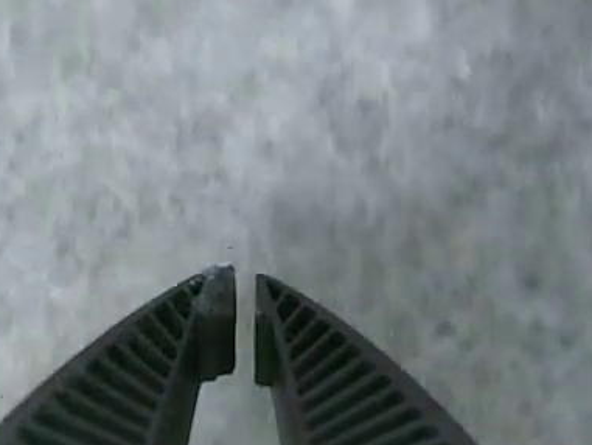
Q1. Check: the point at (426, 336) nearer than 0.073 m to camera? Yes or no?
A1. no

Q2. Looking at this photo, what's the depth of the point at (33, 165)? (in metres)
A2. 0.15 m

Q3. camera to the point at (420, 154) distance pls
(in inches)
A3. 6 in

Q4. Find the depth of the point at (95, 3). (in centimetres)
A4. 16 cm

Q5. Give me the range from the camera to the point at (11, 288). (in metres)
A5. 0.15 m

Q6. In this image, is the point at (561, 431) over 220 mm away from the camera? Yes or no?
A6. no

